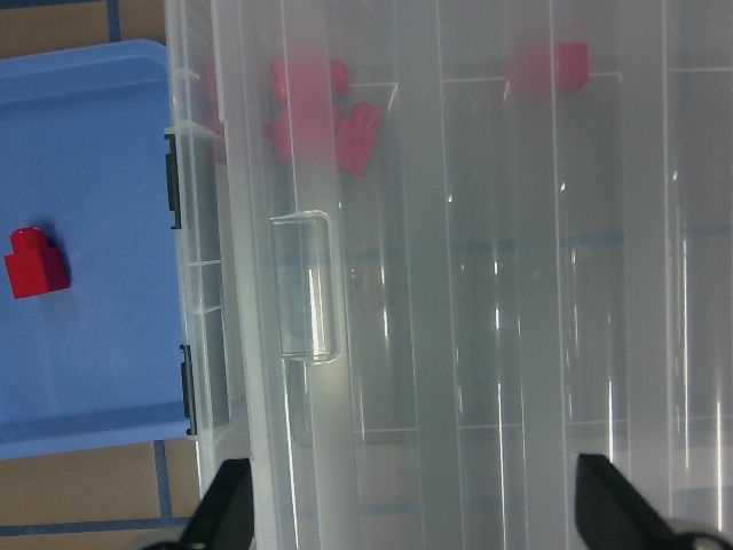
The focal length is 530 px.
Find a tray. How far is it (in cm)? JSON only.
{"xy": [93, 356], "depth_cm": 47.8}
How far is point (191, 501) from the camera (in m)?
0.490
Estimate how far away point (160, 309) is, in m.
0.472
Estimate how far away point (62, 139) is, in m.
0.460
